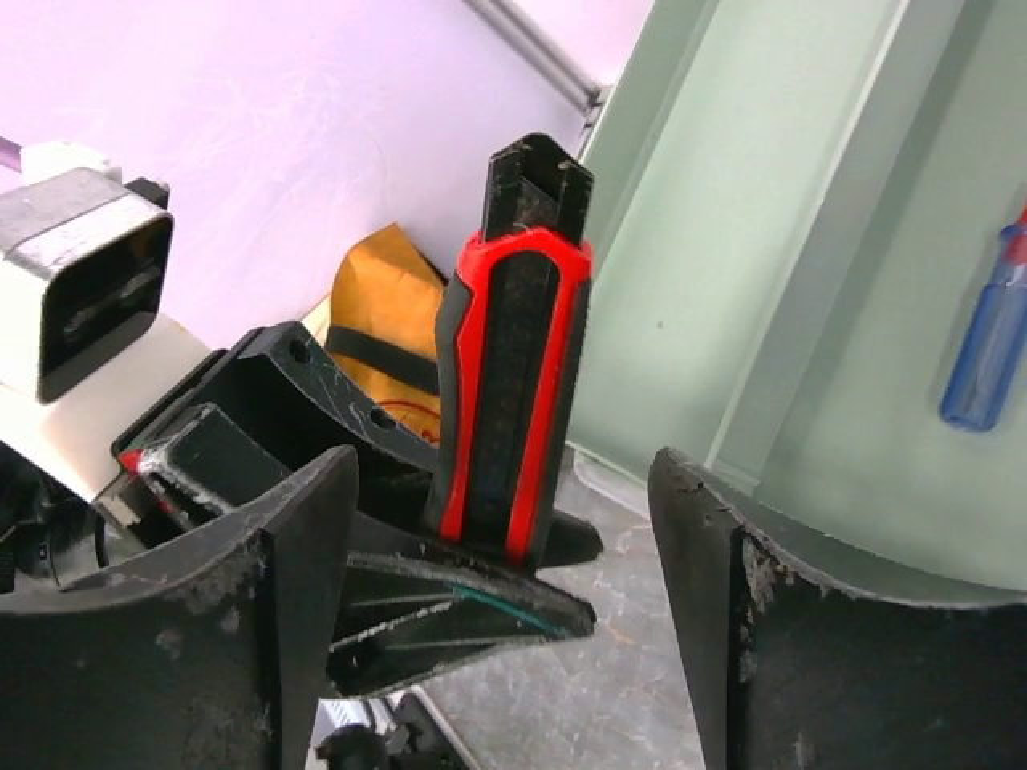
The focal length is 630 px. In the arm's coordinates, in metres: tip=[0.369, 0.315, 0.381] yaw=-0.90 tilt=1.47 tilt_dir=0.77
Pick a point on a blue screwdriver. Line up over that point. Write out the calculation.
Blue screwdriver: at (997, 336)
Going straight down, the gripper lands at: (527, 472)
Error right in the image ≈ 0.098 m
Error up in the image ≈ 0.097 m
Image right, in the arm's axes = (cos(yaw), sin(yaw)) = (cos(-0.90), sin(-0.90)) = (0.622, -0.783)
Image up, in the arm's axes = (-sin(yaw), cos(yaw)) = (0.783, 0.622)
Move = error right × image right + error up × image up = 0.098 × (0.622, -0.783) + 0.097 × (0.783, 0.622) = (0.137, -0.016) m
New position = tip + move = (0.369, 0.315) + (0.137, -0.016) = (0.506, 0.299) m
Length of the move = √(0.137² + (-0.016)²) = 0.138 m
Lined up already (within 0.02 m)? 0.138 ≥ 0.02, so no
